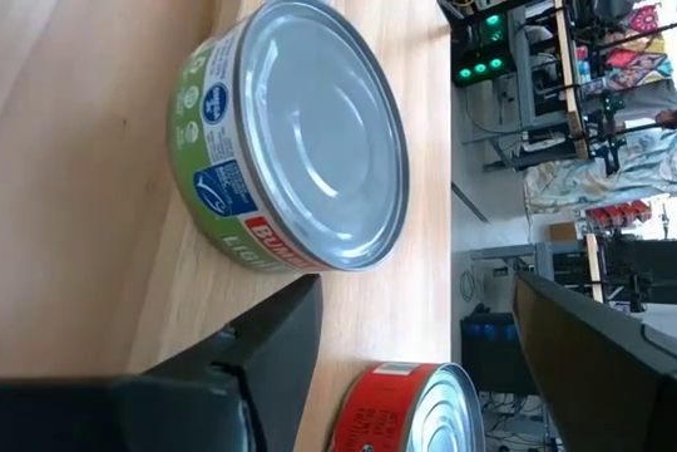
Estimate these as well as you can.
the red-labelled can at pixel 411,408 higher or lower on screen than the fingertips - lower
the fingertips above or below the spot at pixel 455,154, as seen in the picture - below
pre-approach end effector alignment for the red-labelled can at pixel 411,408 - 4mm right; 54mm down
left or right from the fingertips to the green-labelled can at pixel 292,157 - left
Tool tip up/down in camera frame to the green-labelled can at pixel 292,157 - up
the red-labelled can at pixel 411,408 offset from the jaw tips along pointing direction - 15mm
